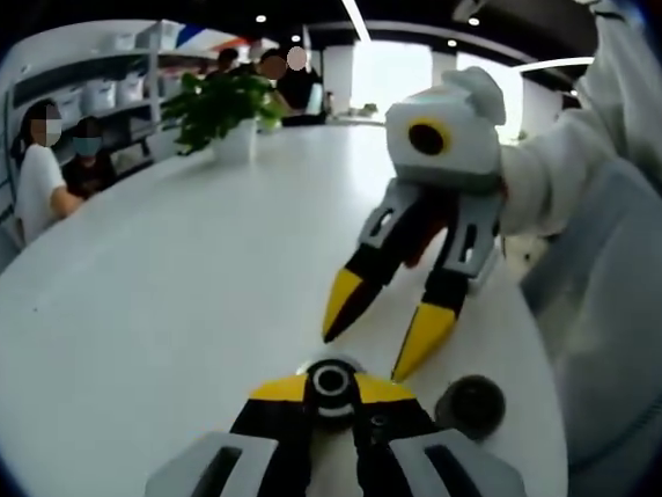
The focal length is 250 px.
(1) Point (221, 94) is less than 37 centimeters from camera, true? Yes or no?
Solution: No.
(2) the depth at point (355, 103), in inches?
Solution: 169.1 inches.
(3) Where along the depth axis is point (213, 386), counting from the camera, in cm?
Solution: 12.6 centimeters.
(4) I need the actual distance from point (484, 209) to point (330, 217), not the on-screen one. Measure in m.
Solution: 0.219 meters.
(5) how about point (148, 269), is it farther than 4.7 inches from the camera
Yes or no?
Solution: Yes.
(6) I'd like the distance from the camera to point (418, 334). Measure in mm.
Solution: 118 millimeters.
